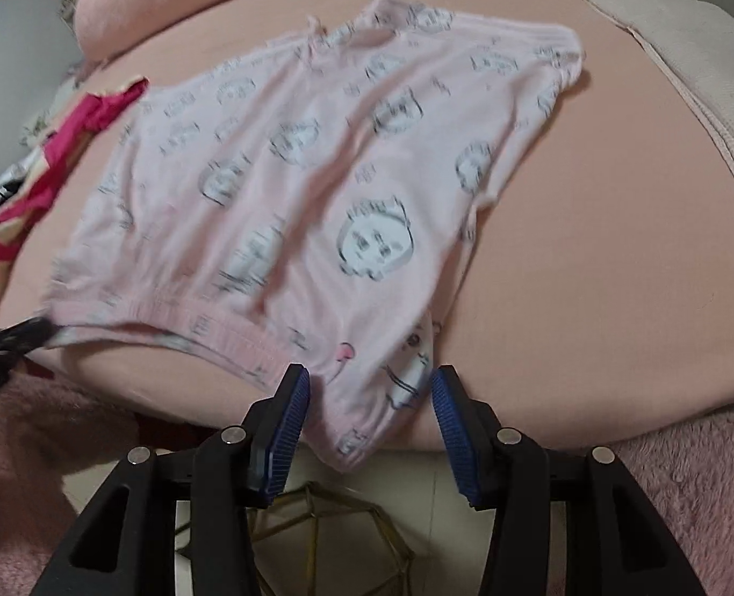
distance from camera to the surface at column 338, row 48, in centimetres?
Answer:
Around 26.0 centimetres.
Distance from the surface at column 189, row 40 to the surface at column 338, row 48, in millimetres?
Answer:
I'd say 523 millimetres.
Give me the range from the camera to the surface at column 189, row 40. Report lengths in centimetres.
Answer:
It's about 48.0 centimetres away.
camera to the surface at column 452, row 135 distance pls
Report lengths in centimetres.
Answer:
The depth is 19.0 centimetres.
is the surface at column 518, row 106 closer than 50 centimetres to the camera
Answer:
yes
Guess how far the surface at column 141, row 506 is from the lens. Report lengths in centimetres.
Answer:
Estimated at 4.9 centimetres.
